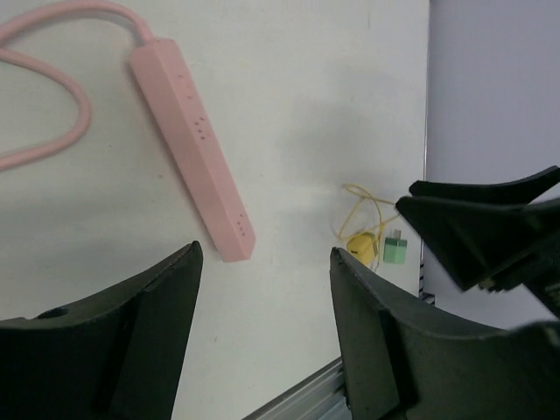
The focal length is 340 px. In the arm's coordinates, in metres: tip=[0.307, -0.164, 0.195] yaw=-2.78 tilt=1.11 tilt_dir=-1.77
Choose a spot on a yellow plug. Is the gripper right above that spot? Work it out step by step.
Yellow plug: pixel (362, 247)
Spot straight below the gripper: (107, 229)
Offset right in the image ≈ 0.360 m
Offset up in the image ≈ -0.042 m
Image right, in the arm's axes = (cos(yaw), sin(yaw)) = (cos(-2.78), sin(-2.78)) = (-0.935, -0.354)
Image up, in the arm's axes = (-sin(yaw), cos(yaw)) = (0.354, -0.935)
Move = offset right × image right + offset up × image up = 0.360 × (-0.935, -0.354) + (-0.042) × (0.354, -0.935) = (-0.351, -0.088) m
Target = tip + move = (0.307, -0.164) + (-0.351, -0.088) = (-0.044, -0.252) m
Length of the move = √((-0.351)² + (-0.088)²) = 0.362 m
Lined up (within 0.02 m)? 0.362 ≥ 0.02, so no
